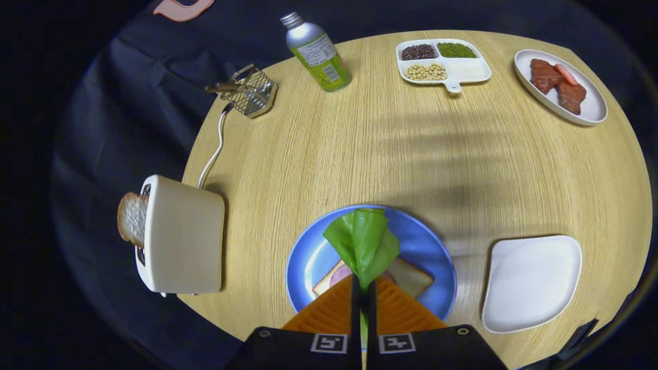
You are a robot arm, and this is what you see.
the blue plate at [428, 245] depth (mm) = 203
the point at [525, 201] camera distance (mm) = 177
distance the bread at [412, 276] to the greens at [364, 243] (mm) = 110
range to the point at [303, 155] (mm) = 350
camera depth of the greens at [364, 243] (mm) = 135
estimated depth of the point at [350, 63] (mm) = 393
